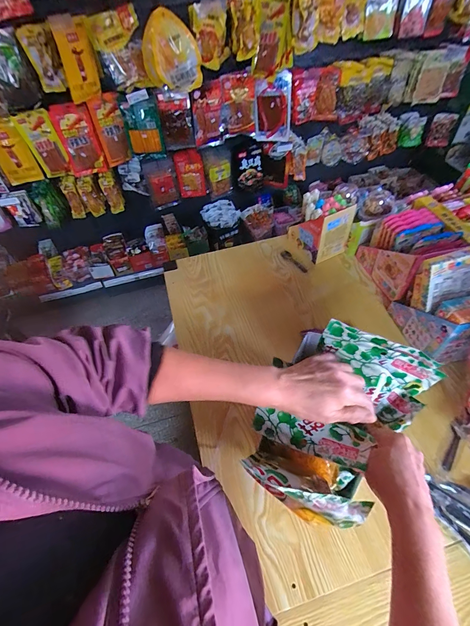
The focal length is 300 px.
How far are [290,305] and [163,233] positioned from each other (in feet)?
4.588

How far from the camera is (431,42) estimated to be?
5.100ft

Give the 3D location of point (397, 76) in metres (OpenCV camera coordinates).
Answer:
(0.882, -1.286, 1.642)

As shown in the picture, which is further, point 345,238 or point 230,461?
point 345,238

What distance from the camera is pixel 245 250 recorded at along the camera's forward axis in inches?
36.87

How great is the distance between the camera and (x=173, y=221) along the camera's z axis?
1889mm

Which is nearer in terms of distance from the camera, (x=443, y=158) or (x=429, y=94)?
(x=429, y=94)

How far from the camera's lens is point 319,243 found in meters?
0.802

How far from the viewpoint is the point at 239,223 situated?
6.002ft

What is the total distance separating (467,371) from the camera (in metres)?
0.592

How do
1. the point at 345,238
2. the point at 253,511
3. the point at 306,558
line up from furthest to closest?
1. the point at 345,238
2. the point at 253,511
3. the point at 306,558

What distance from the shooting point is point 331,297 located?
964mm

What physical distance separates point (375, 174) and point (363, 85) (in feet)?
2.350

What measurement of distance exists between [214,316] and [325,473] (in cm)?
44.9

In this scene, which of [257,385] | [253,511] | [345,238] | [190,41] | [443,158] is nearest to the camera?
[257,385]

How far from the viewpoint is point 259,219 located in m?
1.980

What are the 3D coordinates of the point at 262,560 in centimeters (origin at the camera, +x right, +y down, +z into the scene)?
(4.2, 37.9, 46.2)

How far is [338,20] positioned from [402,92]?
615 millimetres

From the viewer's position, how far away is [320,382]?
0.380m

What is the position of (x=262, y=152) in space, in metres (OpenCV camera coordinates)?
(0.154, -0.906, 1.706)

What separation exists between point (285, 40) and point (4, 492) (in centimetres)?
179.2

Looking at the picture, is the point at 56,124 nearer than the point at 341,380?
No

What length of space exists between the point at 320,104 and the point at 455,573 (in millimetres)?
1884
